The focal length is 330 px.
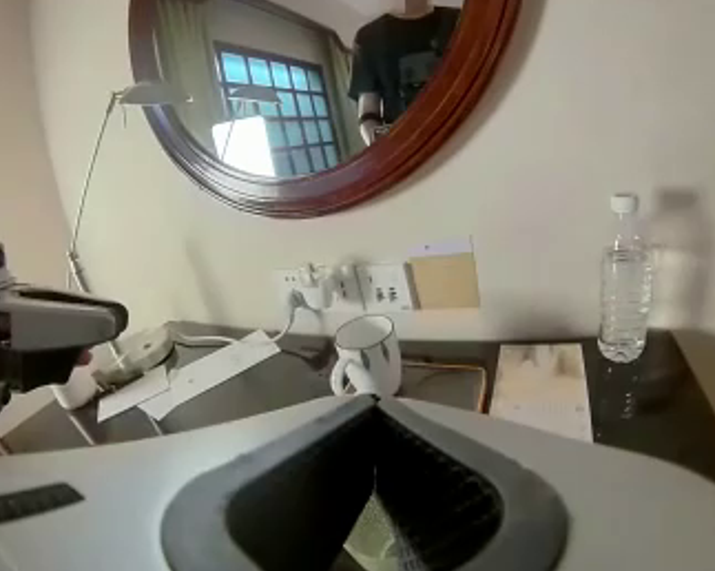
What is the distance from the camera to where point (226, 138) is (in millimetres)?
568

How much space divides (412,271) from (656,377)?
14.80 inches

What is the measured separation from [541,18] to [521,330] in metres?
0.449

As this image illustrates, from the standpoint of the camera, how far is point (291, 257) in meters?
0.628

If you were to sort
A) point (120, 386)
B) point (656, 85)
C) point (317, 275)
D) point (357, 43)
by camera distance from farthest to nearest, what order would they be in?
1. point (120, 386)
2. point (317, 275)
3. point (357, 43)
4. point (656, 85)

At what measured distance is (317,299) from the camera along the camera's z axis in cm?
55.8

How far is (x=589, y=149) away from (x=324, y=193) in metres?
0.387

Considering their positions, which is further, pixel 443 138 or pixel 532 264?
pixel 532 264

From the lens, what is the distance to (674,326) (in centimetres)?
38.4

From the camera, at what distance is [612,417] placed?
0.315 m

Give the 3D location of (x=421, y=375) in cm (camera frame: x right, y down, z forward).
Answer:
(8.8, 12.7, 46.3)

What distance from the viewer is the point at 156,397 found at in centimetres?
57.7

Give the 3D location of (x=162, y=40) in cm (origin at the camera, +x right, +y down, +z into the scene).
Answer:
(-43.2, -50.2, 54.0)

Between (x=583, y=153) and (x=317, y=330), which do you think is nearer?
(x=583, y=153)

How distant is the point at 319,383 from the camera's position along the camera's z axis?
21.09 inches

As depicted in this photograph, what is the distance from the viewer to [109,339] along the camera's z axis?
228 mm

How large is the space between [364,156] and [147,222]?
2.214 feet
